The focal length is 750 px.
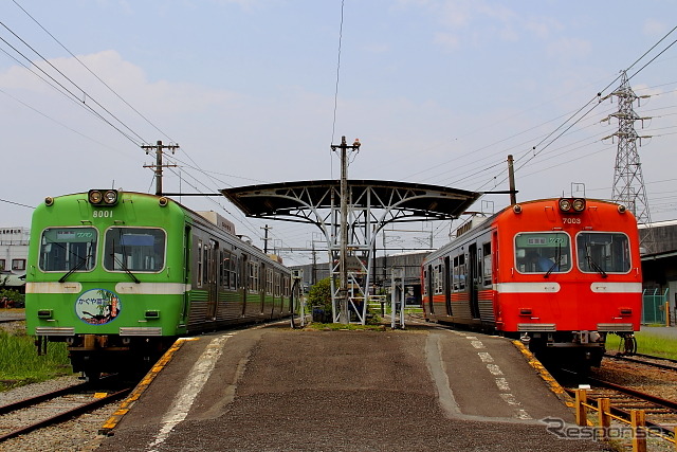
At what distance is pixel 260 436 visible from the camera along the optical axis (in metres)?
7.06

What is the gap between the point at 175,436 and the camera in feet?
23.1

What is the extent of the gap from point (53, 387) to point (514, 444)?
323 inches

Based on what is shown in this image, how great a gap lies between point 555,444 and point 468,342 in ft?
13.4

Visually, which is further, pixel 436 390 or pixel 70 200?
pixel 70 200

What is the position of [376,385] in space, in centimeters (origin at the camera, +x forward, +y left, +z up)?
(884, -44, -188)

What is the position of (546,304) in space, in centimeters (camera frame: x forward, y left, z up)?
(1252, -346, -130)

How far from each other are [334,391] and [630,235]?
22.1 ft

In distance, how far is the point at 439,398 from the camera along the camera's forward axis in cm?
836

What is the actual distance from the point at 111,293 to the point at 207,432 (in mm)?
5333

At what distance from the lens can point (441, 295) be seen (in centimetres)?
2236

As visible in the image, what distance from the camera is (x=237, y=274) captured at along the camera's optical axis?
18578 mm

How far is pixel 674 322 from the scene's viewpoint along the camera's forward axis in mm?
32844

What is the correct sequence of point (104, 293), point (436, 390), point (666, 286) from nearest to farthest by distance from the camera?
point (436, 390) < point (104, 293) < point (666, 286)

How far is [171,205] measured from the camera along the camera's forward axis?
12.3 metres

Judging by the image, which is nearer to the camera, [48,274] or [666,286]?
[48,274]

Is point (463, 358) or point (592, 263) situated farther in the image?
point (592, 263)

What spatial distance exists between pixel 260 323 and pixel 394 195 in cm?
796

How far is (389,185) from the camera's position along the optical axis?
18.7m

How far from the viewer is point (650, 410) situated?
9734 millimetres

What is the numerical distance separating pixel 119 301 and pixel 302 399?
4718 mm

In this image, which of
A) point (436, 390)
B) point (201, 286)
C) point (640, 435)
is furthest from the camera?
point (201, 286)

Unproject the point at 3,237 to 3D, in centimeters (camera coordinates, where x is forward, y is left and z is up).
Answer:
(7169, 3187, -111)
